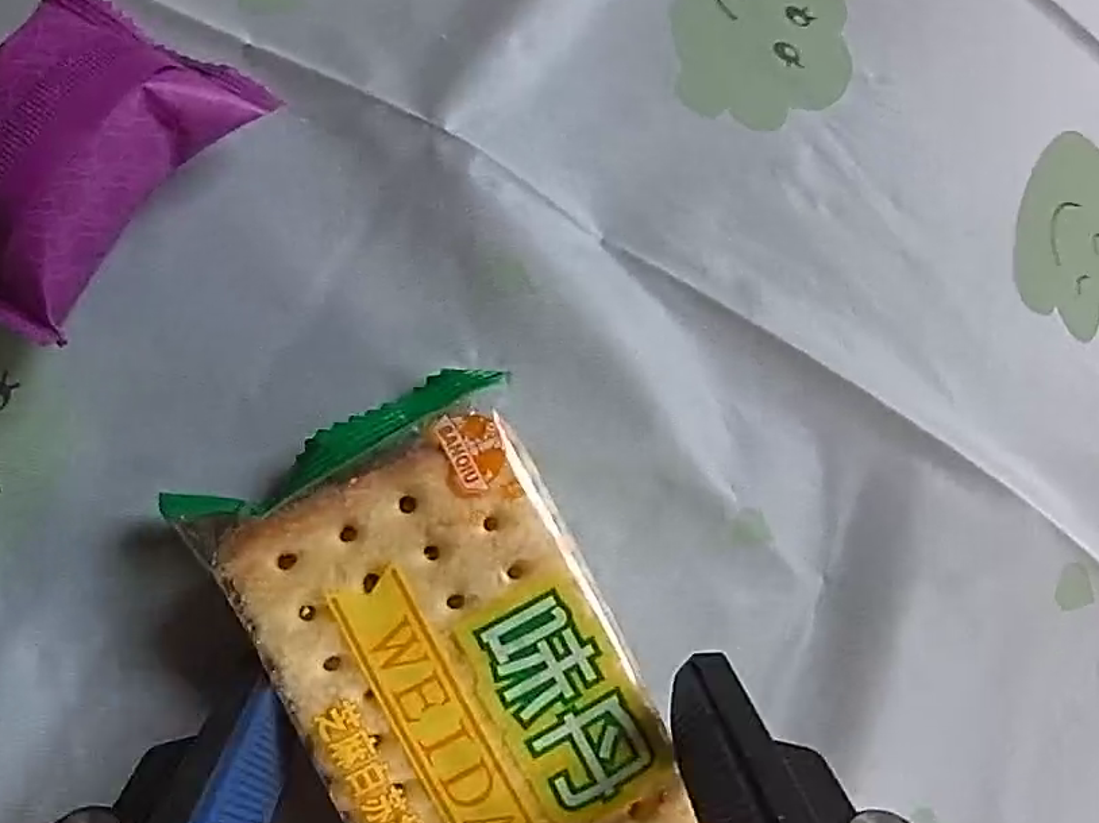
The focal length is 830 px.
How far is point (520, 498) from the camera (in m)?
0.121
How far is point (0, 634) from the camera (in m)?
0.119
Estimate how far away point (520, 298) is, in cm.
14.4
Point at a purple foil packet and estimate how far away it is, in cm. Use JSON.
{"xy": [30, 172], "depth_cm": 11.0}
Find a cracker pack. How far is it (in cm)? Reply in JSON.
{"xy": [443, 652], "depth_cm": 11.3}
